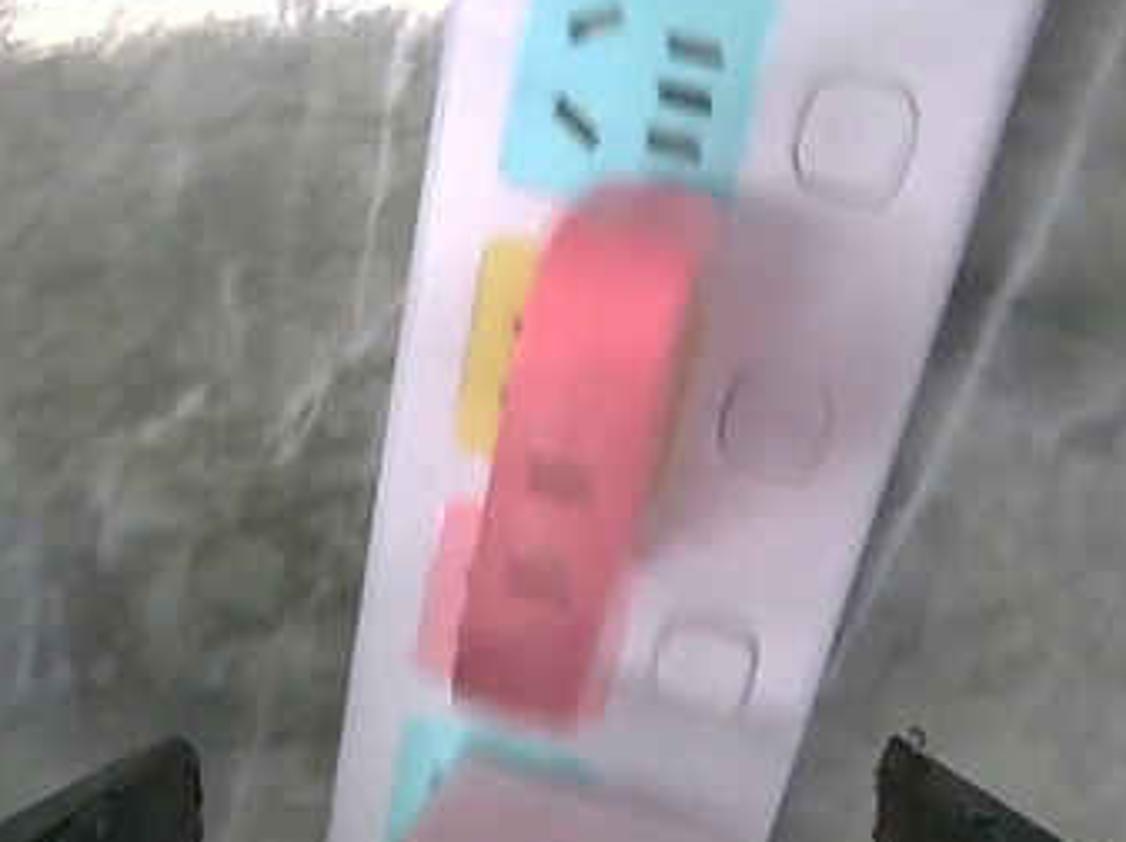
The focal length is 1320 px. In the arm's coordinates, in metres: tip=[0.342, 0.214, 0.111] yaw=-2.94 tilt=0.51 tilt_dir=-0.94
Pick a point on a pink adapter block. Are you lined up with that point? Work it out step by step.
Pink adapter block: pixel (613, 299)
Where the gripper would land: (560, 725)
Offset right in the picture ≈ 0.006 m
Offset up in the picture ≈ 0.052 m
Picture right, in the arm's axes = (cos(yaw), sin(yaw)) = (cos(-2.94), sin(-2.94)) = (-0.980, -0.200)
Picture up, in the arm's axes = (-sin(yaw), cos(yaw)) = (0.200, -0.980)
Move = offset right · picture right + offset up · picture up = 0.006 · (-0.980, -0.200) + 0.052 · (0.200, -0.980) = (0.005, -0.052) m
New position = tip + move = (0.342, 0.214) + (0.005, -0.052) = (0.347, 0.162) m
Distance to move = √(0.005² + (-0.052)²) = 0.052 m
Lined up (within 0.02 m)? 0.052 ≥ 0.02, so no
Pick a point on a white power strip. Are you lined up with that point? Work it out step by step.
White power strip: pixel (800, 58)
Where the gripper would land: (560, 725)
Offset right in the picture ≈ 0.020 m
Offset up in the picture ≈ 0.076 m
Picture right, in the arm's axes = (cos(yaw), sin(yaw)) = (cos(-2.94), sin(-2.94)) = (-0.980, -0.200)
Picture up, in the arm's axes = (-sin(yaw), cos(yaw)) = (0.200, -0.980)
Move = offset right · picture right + offset up · picture up = 0.020 · (-0.980, -0.200) + 0.076 · (0.200, -0.980) = (-0.004, -0.078) m
New position = tip + move = (0.342, 0.214) + (-0.004, -0.078) = (0.338, 0.136) m
Distance to move = √((-0.004)² + (-0.078)²) = 0.078 m
Lined up (within 0.02 m)? 0.078 ≥ 0.02, so no
